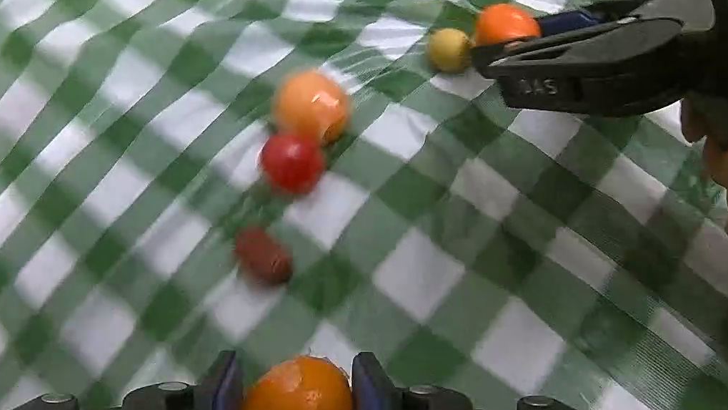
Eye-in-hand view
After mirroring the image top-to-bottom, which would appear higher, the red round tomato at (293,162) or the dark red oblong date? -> The dark red oblong date
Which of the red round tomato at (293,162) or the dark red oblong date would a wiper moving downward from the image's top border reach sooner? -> The red round tomato
